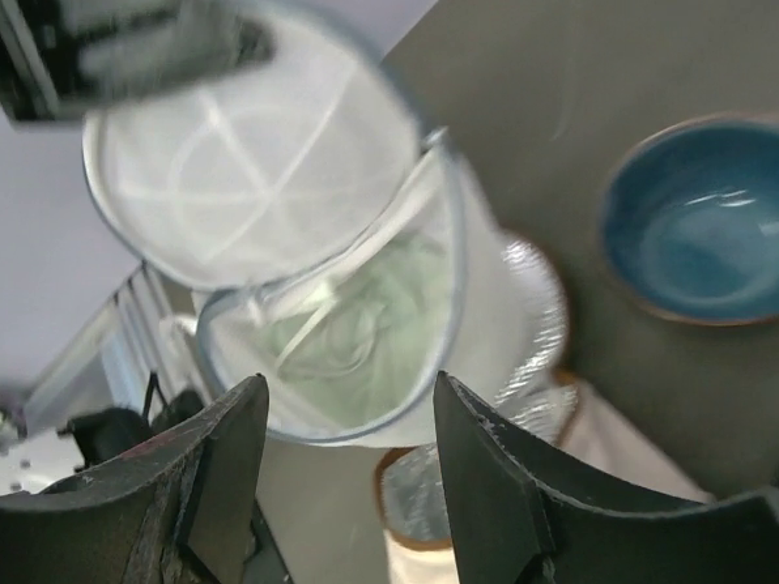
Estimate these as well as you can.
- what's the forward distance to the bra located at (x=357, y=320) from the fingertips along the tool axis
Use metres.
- Approx. 0.137 metres.
